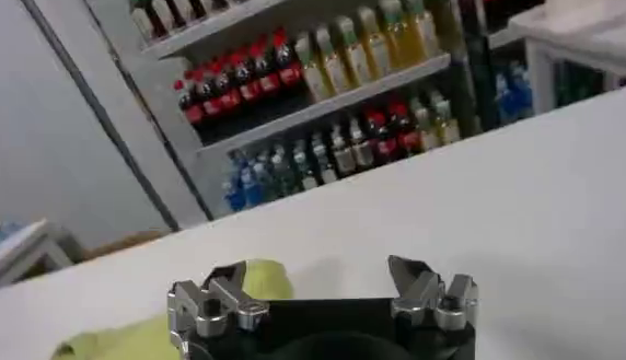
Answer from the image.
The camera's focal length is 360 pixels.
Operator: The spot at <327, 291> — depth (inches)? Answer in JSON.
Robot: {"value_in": 12.9}
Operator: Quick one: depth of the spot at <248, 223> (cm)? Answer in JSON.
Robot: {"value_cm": 50.7}
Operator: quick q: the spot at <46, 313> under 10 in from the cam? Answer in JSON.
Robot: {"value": false}
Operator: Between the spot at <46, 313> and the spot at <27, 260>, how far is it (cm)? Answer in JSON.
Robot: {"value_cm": 57.6}
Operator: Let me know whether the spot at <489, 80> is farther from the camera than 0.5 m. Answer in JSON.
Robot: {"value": true}
